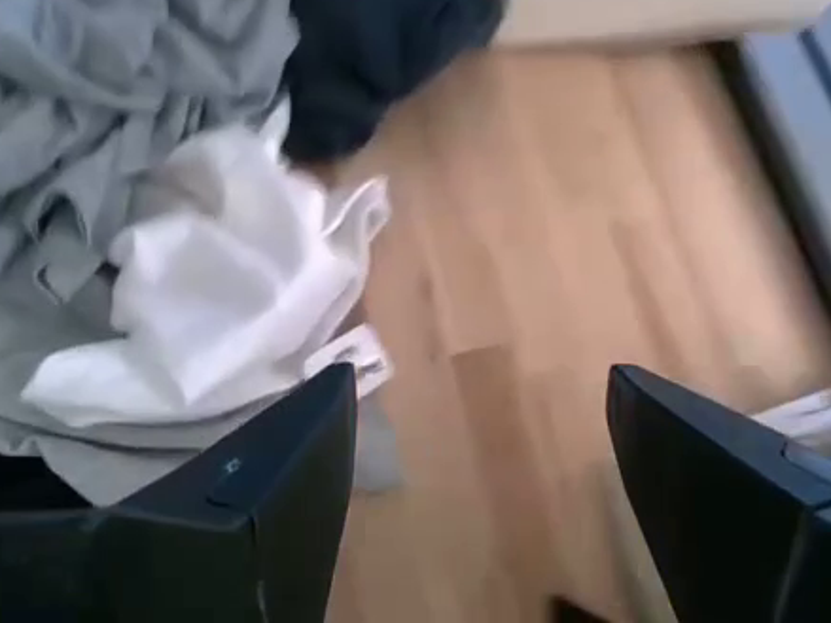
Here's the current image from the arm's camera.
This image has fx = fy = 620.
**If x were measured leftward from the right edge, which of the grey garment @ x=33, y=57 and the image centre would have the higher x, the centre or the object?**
the object

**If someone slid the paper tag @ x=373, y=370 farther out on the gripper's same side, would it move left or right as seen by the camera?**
left

